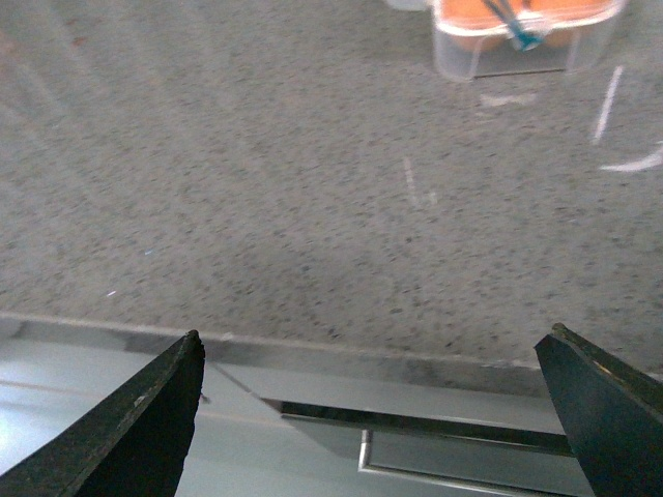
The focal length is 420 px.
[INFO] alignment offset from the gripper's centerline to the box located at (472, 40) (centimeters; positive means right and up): +7.0, +5.8
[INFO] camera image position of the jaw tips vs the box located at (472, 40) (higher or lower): lower
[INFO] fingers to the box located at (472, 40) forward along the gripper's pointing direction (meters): 0.179
